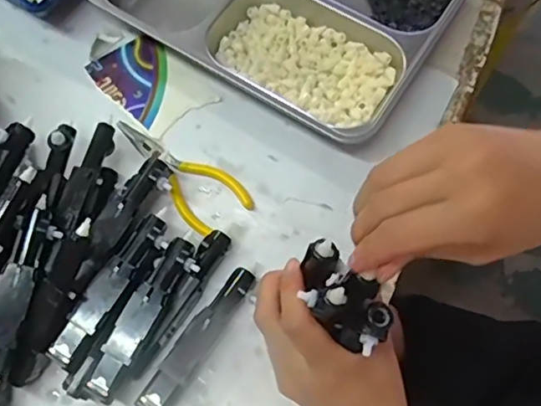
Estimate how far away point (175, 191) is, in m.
0.421
